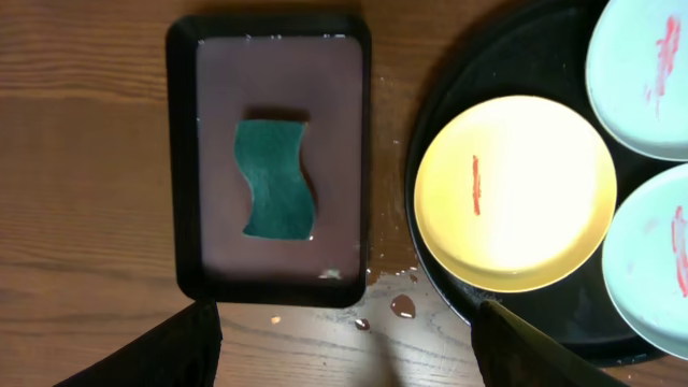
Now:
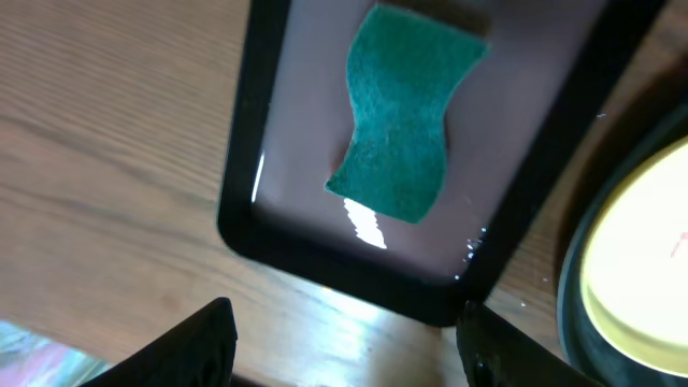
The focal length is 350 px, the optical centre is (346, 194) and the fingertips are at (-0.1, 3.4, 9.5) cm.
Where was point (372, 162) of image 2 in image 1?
[265, 208]
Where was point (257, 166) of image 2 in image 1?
[200, 238]
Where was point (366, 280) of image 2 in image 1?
[291, 295]
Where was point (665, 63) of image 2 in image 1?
[409, 105]
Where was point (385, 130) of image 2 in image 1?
[266, 186]
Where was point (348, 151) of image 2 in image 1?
[252, 207]
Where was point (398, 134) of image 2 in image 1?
[273, 186]
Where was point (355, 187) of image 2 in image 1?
[260, 227]
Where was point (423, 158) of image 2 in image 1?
[294, 196]
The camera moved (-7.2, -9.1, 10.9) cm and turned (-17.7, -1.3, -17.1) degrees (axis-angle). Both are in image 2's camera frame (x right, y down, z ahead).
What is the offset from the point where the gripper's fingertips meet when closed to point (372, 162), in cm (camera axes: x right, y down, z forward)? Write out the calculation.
Match in image 1: (265, 208)
Lens distortion: small
With the camera's turn undone = (265, 208) rotated by (17.7, 1.3, 17.1) degrees = (286, 75)
Shift in y = 75 - 162 = -87 px
Pixels from centre = 75 - 194 = -119 px
Depth = (focal length * move down - pixels from centre * move ahead) / shift = (350 * (-9.1) - (-119) * 10.9) / (-87) = (-3185 - (-1297.1)) / (-87) = -1887.9 / (-87) = 21.7 cm
Right of the camera = (x - centre x) * depth / focal length = (372 - 346) * 21.7 / 350 = 1.6 cm
Down from the camera = (y - centre y) * depth / focal length = (162 - 194) * 21.7 / 350 = -2.0 cm
From the fingertips = (right, down, depth) - fingertips = (1.6, -2.0, 21.7) - (-0.1, 3.4, 9.5) = (1.7, -5.4, 12.2) cm
If I closed now, would that point be between the fingertips? no
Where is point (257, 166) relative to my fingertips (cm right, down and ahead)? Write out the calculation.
Match in image 1: (200, 238)
Lens distortion: small
With the camera's turn undone = (200, 238) rotated by (17.7, 1.3, 17.1) degrees = (215, 86)
Shift in y = 86 - 166 = -80 px
Pixels from centre = 86 - 194 = -108 px
Depth = (focal length * move down - pixels from centre * move ahead) / shift = (350 * (-9.1) - (-108) * 10.9) / (-80) = (-3185 - (-1177.2)) / (-80) = -2007.8 / (-80) = 25.1 cm
Right of the camera = (x - centre x) * depth / focal length = (257 - 346) * 25.1 / 350 = -6.4 cm
Down from the camera = (y - centre y) * depth / focal length = (166 - 194) * 25.1 / 350 = -2.0 cm
From the fingertips = (right, down, depth) - fingertips = (-6.4, -2.0, 25.1) - (-0.1, 3.4, 9.5) = (-6.3, -5.4, 15.6) cm
If I closed now, would that point be between the fingertips? no
